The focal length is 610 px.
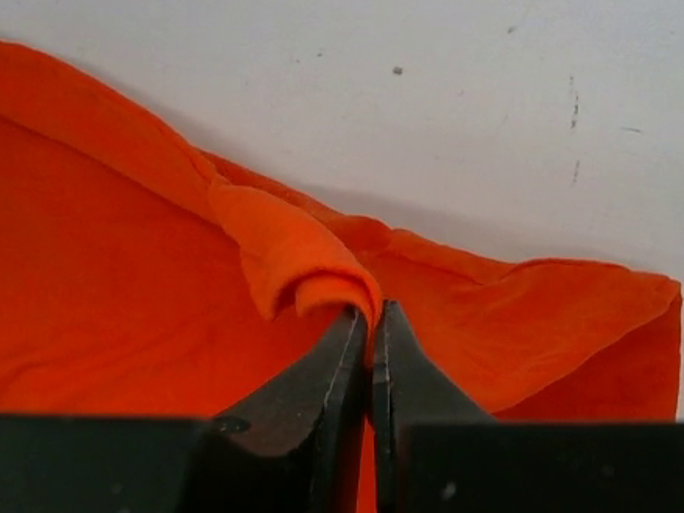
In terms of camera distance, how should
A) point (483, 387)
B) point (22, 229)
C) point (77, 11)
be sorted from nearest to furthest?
point (483, 387), point (22, 229), point (77, 11)

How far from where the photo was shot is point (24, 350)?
0.399 metres

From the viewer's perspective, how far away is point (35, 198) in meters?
0.434

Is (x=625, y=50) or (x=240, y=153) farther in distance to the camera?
(x=240, y=153)

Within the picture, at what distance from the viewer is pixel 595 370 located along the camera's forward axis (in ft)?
0.890

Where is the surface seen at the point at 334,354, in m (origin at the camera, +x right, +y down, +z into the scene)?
(-0.001, 0.017, 0.106)

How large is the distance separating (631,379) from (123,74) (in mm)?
385

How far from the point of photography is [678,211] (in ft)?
1.000

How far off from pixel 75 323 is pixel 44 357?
2.7cm

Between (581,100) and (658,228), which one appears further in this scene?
(581,100)

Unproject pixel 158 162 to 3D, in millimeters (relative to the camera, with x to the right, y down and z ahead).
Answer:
(-109, -56, 375)

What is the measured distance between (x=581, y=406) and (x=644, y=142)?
0.495ft

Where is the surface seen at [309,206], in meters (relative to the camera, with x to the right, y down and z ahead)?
(-0.018, -0.029, 0.356)

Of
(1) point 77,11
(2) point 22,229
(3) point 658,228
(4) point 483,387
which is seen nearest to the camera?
(4) point 483,387

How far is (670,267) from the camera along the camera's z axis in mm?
299

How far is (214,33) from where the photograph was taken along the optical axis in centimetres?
43.2

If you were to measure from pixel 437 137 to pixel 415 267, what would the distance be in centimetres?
8.8

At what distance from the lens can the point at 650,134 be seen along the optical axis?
0.320m

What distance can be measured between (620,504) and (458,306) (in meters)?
0.268

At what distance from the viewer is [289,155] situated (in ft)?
1.267

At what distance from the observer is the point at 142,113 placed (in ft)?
1.240

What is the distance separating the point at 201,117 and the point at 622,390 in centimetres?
30.6
